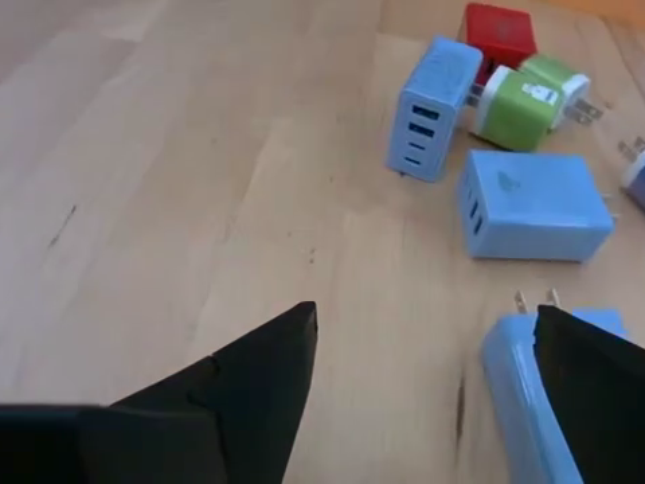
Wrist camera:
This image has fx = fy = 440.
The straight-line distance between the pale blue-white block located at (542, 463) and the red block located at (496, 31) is 24.7 centimeters.
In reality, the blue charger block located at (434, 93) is 2.7 centimeters wide.
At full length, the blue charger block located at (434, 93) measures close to 6.8 centimeters.
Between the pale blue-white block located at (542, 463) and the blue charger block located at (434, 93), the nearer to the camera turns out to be the pale blue-white block.
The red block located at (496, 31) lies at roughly 27.0 centimeters from the camera.
